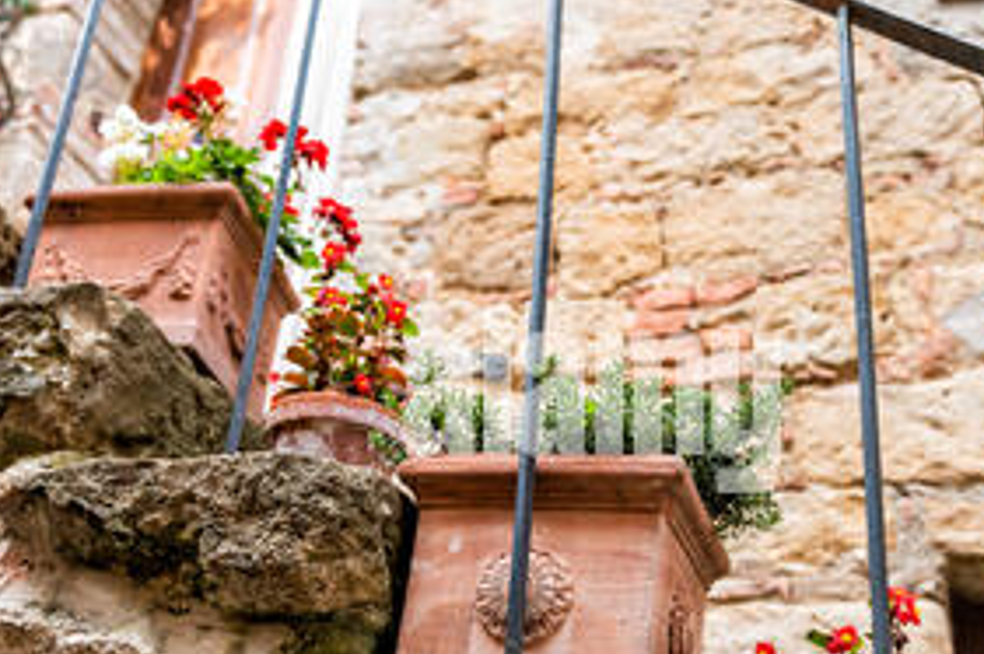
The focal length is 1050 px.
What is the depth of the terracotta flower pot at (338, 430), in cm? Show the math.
Endpoints: (266, 416), (411, 446)
Actual size ≈ 24.1 cm
Size in the image = √((411 - 266)² + (446 - 416)²) = 148 px
Depth = focal length · actual size / size in the image = 1050 · 24.1 / 148 = 171.0 cm
